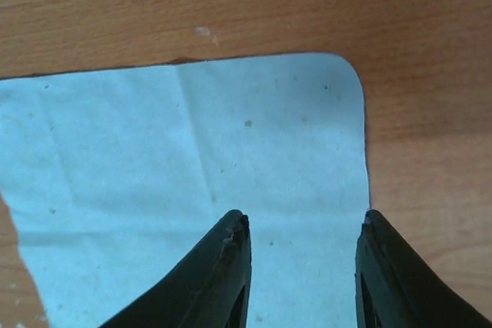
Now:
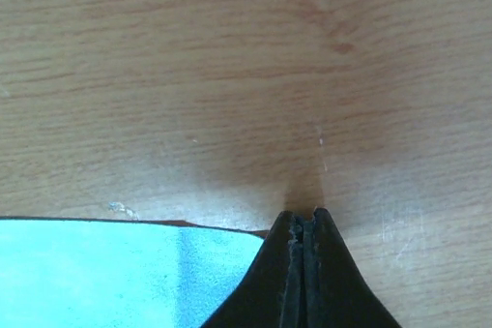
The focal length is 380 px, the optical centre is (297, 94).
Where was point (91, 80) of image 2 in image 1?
out of view
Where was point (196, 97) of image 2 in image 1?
out of view
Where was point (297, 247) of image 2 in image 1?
on the gripper
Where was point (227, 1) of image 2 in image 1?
out of view
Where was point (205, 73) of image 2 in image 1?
out of view
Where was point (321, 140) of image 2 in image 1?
out of view
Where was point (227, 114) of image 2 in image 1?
out of view
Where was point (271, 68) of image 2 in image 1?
out of view
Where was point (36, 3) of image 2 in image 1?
out of view
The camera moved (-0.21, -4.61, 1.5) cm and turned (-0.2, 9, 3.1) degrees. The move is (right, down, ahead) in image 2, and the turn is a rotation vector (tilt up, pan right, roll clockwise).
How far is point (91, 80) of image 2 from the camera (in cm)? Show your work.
Same point in image 1: out of view, so can't triangulate
Depth by eye: about 8.5 cm
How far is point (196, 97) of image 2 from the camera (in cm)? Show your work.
Same point in image 1: out of view, so can't triangulate
Depth by eye: about 8.7 cm
